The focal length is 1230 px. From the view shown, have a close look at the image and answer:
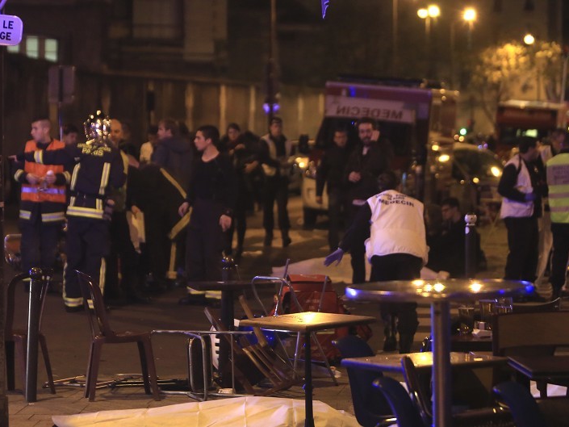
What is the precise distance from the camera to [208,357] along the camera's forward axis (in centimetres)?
854

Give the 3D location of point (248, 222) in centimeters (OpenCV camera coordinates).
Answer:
(-71, 18, 2470)

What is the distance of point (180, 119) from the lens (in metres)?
39.5

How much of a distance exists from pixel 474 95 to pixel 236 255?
50974 millimetres

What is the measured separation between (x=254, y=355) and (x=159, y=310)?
4.34 meters

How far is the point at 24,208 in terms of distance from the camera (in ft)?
42.9

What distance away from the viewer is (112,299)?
536 inches

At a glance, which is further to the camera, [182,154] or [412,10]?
[412,10]

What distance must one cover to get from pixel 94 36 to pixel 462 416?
3406cm

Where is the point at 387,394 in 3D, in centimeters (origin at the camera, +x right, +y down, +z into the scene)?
(45, 80, 542)

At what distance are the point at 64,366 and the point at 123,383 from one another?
3.85 ft

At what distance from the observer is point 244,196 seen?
18513mm

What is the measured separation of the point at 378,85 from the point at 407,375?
687 inches

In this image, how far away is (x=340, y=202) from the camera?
1749cm

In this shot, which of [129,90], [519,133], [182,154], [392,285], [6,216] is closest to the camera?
[392,285]

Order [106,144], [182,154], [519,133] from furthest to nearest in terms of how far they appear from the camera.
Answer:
[519,133], [182,154], [106,144]

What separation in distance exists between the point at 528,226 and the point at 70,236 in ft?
16.2

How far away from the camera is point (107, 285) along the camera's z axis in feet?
44.2

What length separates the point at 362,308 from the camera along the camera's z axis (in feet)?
43.6

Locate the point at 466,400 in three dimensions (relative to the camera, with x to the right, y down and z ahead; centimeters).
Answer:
(88, 90, 593)

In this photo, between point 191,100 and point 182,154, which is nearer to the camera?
point 182,154

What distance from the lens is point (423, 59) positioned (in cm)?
5763
